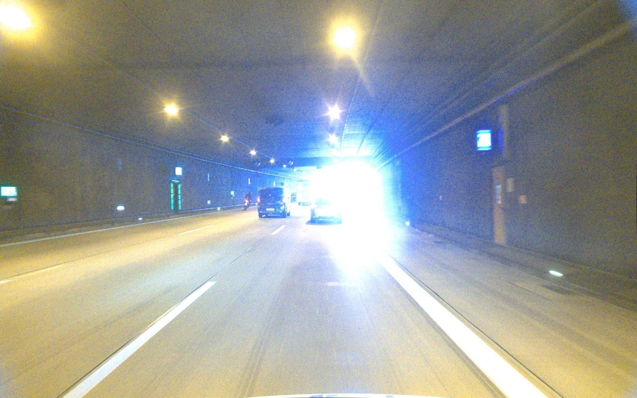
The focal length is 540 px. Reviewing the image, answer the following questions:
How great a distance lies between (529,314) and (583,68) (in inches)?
235

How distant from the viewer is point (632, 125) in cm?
912

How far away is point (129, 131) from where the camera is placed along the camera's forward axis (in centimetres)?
2795

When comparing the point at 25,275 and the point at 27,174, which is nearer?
the point at 25,275

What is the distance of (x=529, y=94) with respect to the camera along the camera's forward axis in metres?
13.5

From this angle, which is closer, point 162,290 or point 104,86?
point 162,290

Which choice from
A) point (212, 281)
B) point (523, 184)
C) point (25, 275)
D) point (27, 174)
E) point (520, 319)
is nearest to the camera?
point (520, 319)

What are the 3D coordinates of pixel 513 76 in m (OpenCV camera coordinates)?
(5.13, -3.08, 14.52)

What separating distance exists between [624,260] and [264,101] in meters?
14.8

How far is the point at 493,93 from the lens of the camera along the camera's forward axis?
1624cm

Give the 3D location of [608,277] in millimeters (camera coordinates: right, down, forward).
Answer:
(4921, 1340, 9237)

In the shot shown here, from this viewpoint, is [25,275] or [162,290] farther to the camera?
[25,275]

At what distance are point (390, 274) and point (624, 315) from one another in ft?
14.5

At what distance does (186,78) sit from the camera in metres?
16.5

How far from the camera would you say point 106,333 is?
19.4ft

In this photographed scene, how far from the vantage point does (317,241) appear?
17824mm

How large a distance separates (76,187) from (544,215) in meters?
19.4

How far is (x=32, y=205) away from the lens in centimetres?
1985

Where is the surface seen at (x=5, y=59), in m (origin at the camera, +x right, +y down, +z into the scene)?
(-8.20, -3.35, 13.78)

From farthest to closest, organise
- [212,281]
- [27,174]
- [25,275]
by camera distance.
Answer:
1. [27,174]
2. [25,275]
3. [212,281]

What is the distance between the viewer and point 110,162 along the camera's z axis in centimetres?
2744

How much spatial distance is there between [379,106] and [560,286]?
49.2ft

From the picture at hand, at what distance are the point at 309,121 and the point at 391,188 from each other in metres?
19.1
